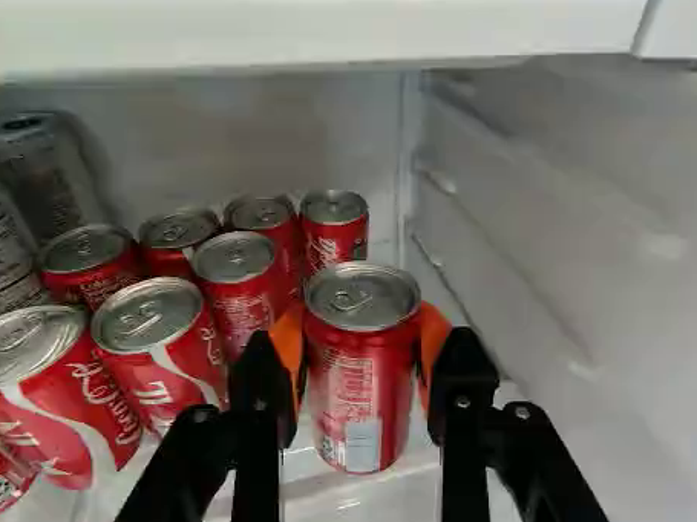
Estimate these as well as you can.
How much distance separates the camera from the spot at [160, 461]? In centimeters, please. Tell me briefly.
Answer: That's 10.9 centimeters.
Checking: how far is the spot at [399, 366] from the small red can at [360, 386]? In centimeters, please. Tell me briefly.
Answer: Around 2.1 centimeters.
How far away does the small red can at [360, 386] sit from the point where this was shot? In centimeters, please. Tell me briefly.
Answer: Roughly 17.8 centimeters.
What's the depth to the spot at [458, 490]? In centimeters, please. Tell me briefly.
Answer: Looks like 9.8 centimeters.
